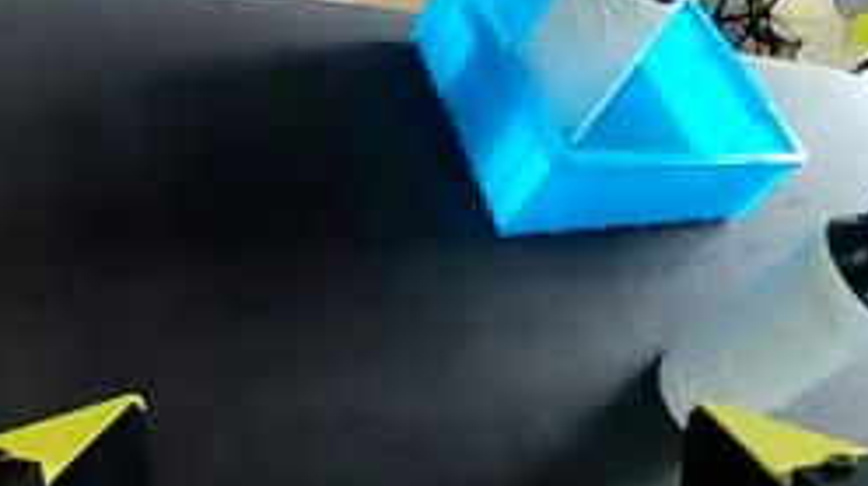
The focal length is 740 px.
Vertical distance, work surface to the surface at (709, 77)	5.0cm
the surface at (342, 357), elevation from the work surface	0.0cm
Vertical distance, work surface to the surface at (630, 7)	12.0cm
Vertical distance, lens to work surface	27.5cm
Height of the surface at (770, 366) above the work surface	6.6cm
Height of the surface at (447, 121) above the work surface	0.0cm
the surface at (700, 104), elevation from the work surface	3.2cm
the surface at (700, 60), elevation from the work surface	5.2cm
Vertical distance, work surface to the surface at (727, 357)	4.8cm
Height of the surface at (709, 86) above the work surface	4.6cm
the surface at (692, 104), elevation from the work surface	2.6cm
